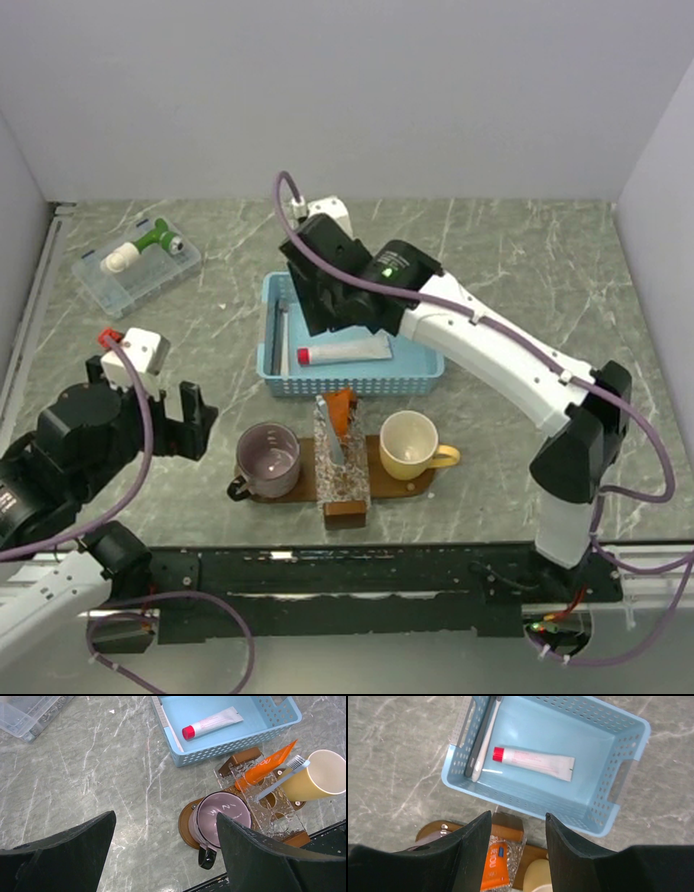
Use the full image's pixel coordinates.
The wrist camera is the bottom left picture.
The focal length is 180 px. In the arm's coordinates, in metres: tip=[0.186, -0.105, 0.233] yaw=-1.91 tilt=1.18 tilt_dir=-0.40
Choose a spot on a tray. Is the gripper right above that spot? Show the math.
Tray: at (184, 826)
Spot straight below the gripper: (155, 834)
Offset right in the picture ~ 0.055 m
Offset up in the picture ~ 0.013 m
Picture right, in the arm's axes = (cos(yaw), sin(yaw)) = (cos(-1.91), sin(-1.91)) = (-0.333, -0.943)
Picture up, in the arm's axes = (-sin(yaw), cos(yaw)) = (0.943, -0.333)
Move = offset right * picture right + offset up * picture up = 0.055 * (-0.333, -0.943) + 0.013 * (0.943, -0.333) = (-0.006, -0.056) m
Target = tip + move = (0.186, -0.105) + (-0.006, -0.056) = (0.180, -0.161) m
Length of the move = sqrt((-0.006)**2 + (-0.056)**2) = 0.056 m
Lined up (within 0.02 m)? 0.056 >= 0.02, so no
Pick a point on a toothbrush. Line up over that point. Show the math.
Toothbrush: at (281, 779)
Spot straight below the gripper: (155, 834)
Offset right in the picture ~ 0.170 m
Offset up in the picture ~ 0.066 m
Picture right, in the arm's axes = (cos(yaw), sin(yaw)) = (cos(-1.91), sin(-1.91)) = (-0.333, -0.943)
Picture up, in the arm's axes = (-sin(yaw), cos(yaw)) = (0.943, -0.333)
Move = offset right * picture right + offset up * picture up = 0.170 * (-0.333, -0.943) + 0.066 * (0.943, -0.333) = (0.006, -0.182) m
Target = tip + move = (0.186, -0.105) + (0.006, -0.182) = (0.192, -0.287) m
Length of the move = sqrt(0.006**2 + (-0.182)**2) = 0.182 m
Lined up to begin with (within 0.02 m)? 0.182 >= 0.02, so no
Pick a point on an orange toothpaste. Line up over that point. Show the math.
Orange toothpaste: at (265, 766)
Spot straight below the gripper: (155, 834)
Offset right in the picture ~ 0.163 m
Offset up in the picture ~ 0.097 m
Picture right, in the arm's axes = (cos(yaw), sin(yaw)) = (cos(-1.91), sin(-1.91)) = (-0.333, -0.943)
Picture up, in the arm's axes = (-sin(yaw), cos(yaw)) = (0.943, -0.333)
Move = offset right * picture right + offset up * picture up = 0.163 * (-0.333, -0.943) + 0.097 * (0.943, -0.333) = (0.037, -0.186) m
Target = tip + move = (0.186, -0.105) + (0.037, -0.186) = (0.223, -0.291) m
Length of the move = sqrt(0.037**2 + (-0.186)**2) = 0.190 m
Lined up to begin with (within 0.02 m)? 0.190 >= 0.02, so no
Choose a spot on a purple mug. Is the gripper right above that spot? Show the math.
Purple mug: at (208, 814)
Spot straight below the gripper: (155, 834)
Offset right in the picture ~ 0.100 m
Offset up in the picture ~ 0.036 m
Picture right, in the arm's axes = (cos(yaw), sin(yaw)) = (cos(-1.91), sin(-1.91)) = (-0.333, -0.943)
Picture up, in the arm's axes = (-sin(yaw), cos(yaw)) = (0.943, -0.333)
Move = offset right * picture right + offset up * picture up = 0.100 * (-0.333, -0.943) + 0.036 * (0.943, -0.333) = (0.001, -0.106) m
Target = tip + move = (0.186, -0.105) + (0.001, -0.106) = (0.187, -0.211) m
Length of the move = sqrt(0.001**2 + (-0.106)**2) = 0.106 m
Lined up (within 0.02 m)? 0.106 >= 0.02, so no
